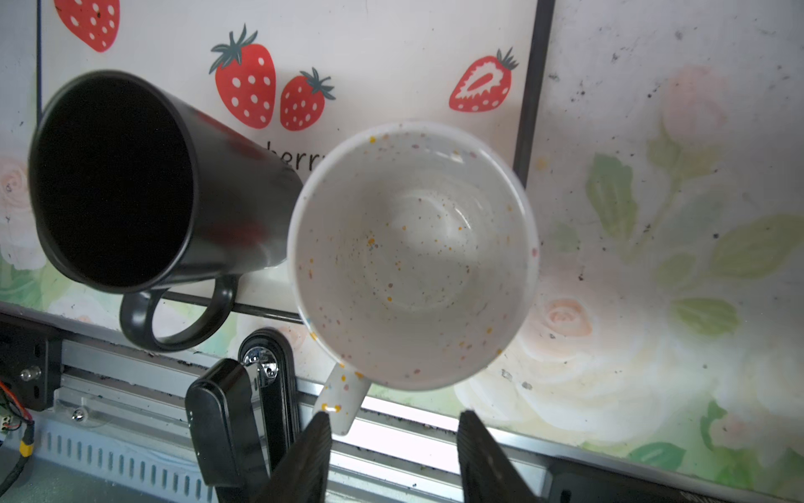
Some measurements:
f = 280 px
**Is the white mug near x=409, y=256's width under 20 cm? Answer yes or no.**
Yes

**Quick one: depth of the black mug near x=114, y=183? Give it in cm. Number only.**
14.0

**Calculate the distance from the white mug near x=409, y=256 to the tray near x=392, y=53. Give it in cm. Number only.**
12.5

